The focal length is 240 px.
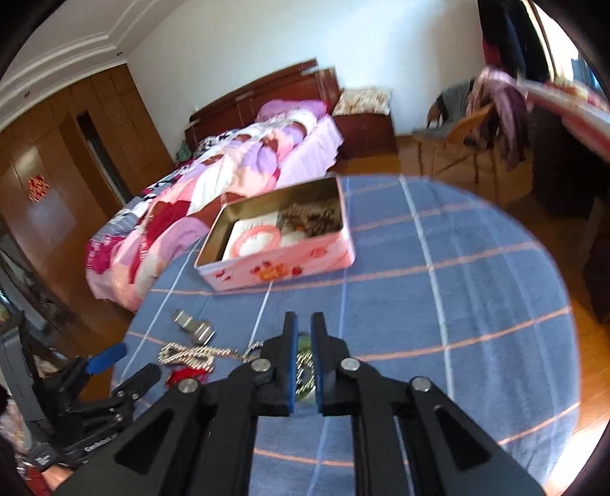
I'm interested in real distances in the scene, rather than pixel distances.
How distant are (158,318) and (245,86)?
8.636 ft

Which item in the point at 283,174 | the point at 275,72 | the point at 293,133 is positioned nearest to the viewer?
the point at 283,174

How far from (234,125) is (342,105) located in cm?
124.7

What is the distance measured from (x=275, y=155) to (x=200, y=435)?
3.638 ft

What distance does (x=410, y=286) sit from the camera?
0.677 ft

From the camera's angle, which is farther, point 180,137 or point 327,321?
point 180,137

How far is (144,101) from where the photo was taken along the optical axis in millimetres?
2400

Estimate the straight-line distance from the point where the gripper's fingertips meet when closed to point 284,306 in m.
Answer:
0.122

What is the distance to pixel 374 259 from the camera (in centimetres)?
25.1

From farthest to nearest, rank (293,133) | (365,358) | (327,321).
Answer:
(293,133) > (327,321) > (365,358)

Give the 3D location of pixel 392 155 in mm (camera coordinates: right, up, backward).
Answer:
(870, 966, -1864)

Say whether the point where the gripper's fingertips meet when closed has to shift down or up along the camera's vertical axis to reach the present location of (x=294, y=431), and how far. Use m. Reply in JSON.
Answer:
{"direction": "down", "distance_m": 0.095}

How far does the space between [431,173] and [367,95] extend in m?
1.201

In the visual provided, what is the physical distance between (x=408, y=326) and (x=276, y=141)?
3.875 ft

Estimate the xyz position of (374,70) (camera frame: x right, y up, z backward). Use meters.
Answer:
(0.736, 1.816, -1.591)

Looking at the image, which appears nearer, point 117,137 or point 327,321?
point 327,321

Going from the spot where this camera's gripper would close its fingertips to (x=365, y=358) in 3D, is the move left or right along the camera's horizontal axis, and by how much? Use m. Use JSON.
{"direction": "right", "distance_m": 0.055}

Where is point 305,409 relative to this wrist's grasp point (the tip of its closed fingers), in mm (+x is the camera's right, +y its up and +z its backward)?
(5, -81, -28)

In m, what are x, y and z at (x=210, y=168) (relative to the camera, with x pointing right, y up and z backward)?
(-0.390, 0.412, -0.940)

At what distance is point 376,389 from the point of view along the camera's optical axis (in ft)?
0.208

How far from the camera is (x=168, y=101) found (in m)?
2.363

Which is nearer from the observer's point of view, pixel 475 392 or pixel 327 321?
pixel 475 392

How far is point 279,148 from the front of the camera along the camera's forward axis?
111.4 centimetres

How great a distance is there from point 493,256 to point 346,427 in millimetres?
213

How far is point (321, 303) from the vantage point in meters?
0.235

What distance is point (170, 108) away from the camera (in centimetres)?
244.7

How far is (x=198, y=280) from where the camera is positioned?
33.7cm
